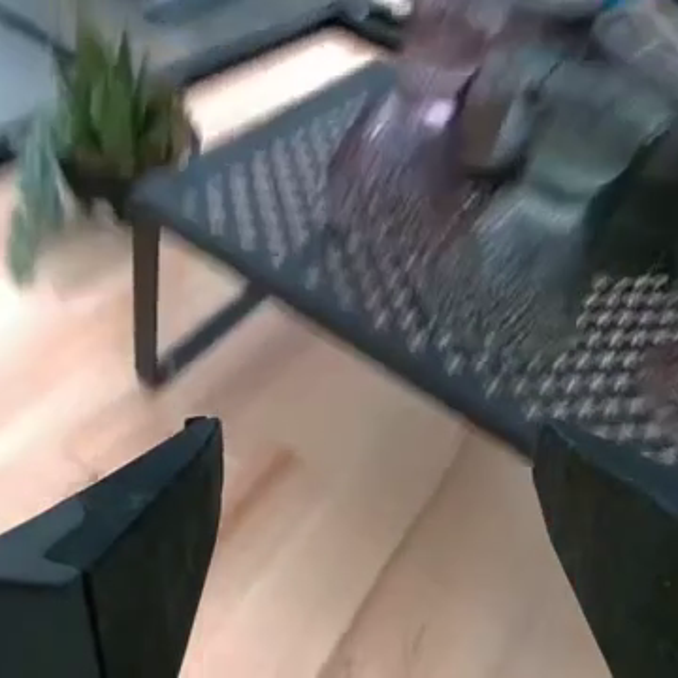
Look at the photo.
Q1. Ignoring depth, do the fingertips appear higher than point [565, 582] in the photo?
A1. yes

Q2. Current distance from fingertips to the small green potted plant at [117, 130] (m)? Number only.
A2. 0.335

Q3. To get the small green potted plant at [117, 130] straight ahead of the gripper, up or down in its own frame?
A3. up

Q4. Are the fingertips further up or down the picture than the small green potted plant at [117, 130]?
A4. down

